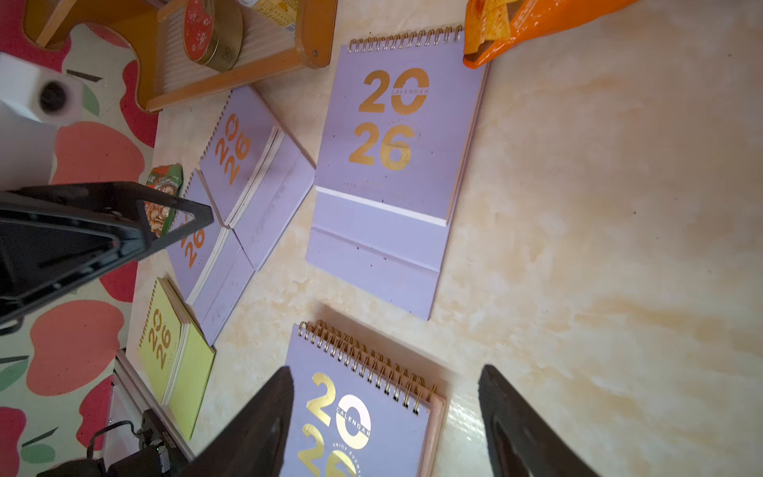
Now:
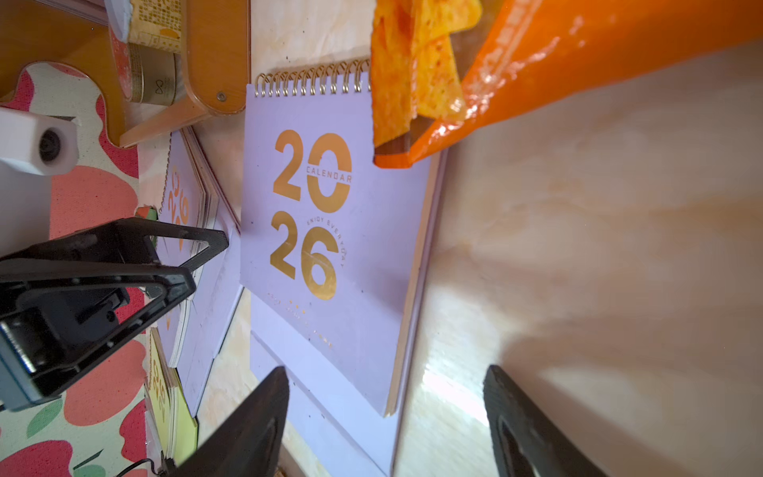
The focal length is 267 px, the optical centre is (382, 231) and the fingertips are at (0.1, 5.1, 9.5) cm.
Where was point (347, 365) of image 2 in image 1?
[415, 204]
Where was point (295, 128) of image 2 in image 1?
[383, 69]
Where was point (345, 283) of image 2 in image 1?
[418, 152]
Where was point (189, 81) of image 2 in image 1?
[300, 36]
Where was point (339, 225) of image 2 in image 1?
[416, 120]
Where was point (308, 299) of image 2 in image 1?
[384, 174]
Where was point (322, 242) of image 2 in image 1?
[401, 134]
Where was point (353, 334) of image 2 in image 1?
[422, 181]
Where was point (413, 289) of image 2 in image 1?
[465, 145]
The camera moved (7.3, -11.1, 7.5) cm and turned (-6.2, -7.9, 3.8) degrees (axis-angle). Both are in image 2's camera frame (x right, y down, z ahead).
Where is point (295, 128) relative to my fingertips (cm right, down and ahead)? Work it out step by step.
Same point in image 1: (383, 69)
Lens distortion: small
With the camera's turn undone = (383, 69) rotated by (6.2, 7.9, -3.8) degrees = (409, 24)
Disparity in x = 409 - 295 = 114 px
Pixels from centre = 409 - 382 = 27 px
Depth = (focal length * move right - pixels from centre * move ahead) / disparity = (267 * 7.3 - 27 * 7.5) / 114 = (1949.1 - 202.5) / 114 = 1746.6 / 114 = 15.3 cm
Right of the camera ≈ -5.1 cm
Down from the camera ≈ -5.5 cm
From the fingertips = (right, down, depth) - fingertips = (-5.1, -5.5, 15.3) - (0.1, 5.1, 9.5) = (-5.2, -10.6, 5.8) cm
Between the fingers? no
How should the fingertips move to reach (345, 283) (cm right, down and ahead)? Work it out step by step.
Same point in image 1: (418, 152)
Lens distortion: small, but non-square pixels can throw off triangulation
Depth ≈ 13.5 cm
Right of the camera ≈ -1.9 cm
Down from the camera ≈ 2.4 cm
From the fingertips = (right, down, depth) - fingertips = (-1.9, 2.4, 13.5) - (0.1, 5.1, 9.5) = (-2.0, -2.7, 4.0) cm
Between the fingers? no
